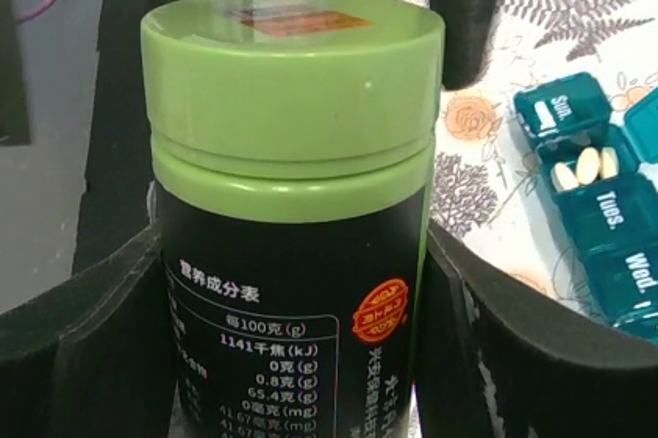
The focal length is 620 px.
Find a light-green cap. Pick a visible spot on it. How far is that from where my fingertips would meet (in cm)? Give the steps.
Where the fingertips would meet: pixel (298, 222), depth ≈ 14.9 cm
Light-green cap: pixel (274, 85), depth ≈ 8.1 cm
Ahead = object depth − fingertip depth = 8.1 − 14.9 = -6.8 cm
Right of the fingertips ≈ -0.2 cm
Down from the fingertips ≈ -2.7 cm
Distance = √(ahead² + right² + down²) = √((-6.8)² + (-0.2)² + (-2.7)²) = 7.3 cm
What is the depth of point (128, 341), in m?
0.094
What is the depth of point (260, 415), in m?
0.104
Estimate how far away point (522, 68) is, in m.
0.332
